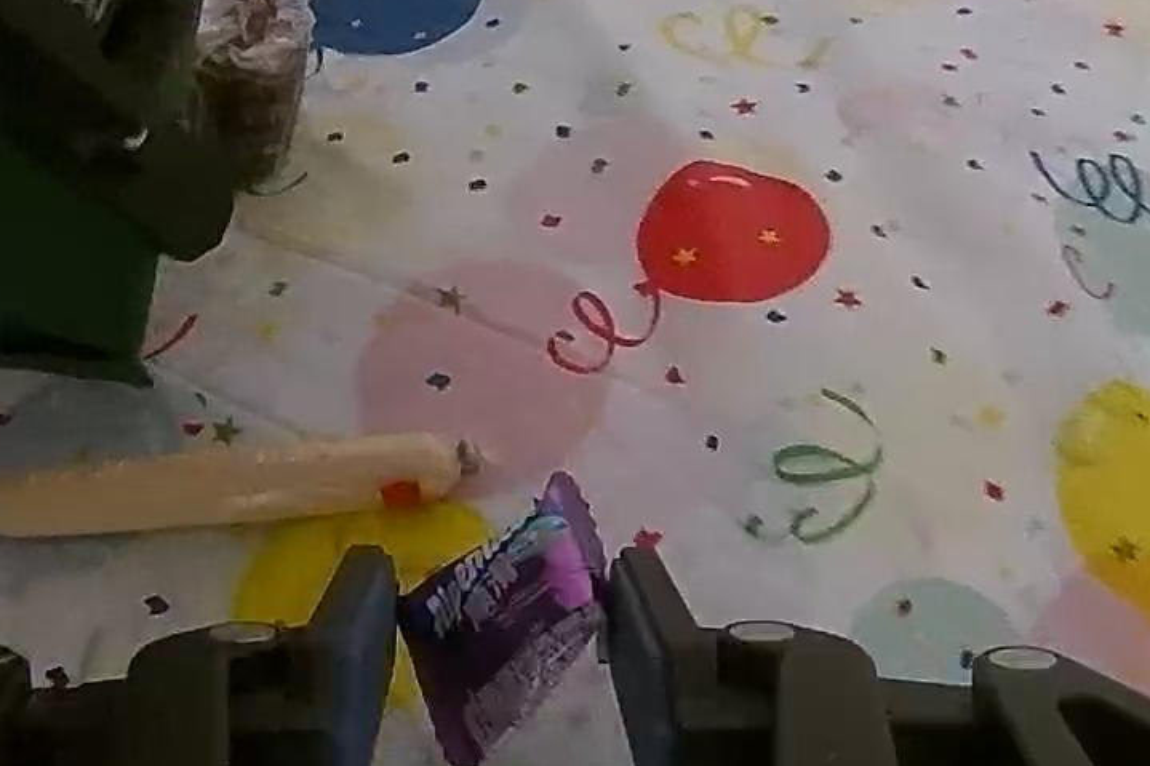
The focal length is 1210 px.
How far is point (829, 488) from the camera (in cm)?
19.1
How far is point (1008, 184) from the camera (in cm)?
23.9
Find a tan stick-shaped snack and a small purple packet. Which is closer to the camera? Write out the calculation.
Tan stick-shaped snack: at (178, 491), depth: about 18.6 cm
Small purple packet: at (507, 613), depth: about 13.0 cm
Depths: 13.0 < 18.6
Closer: small purple packet
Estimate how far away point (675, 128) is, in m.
0.249
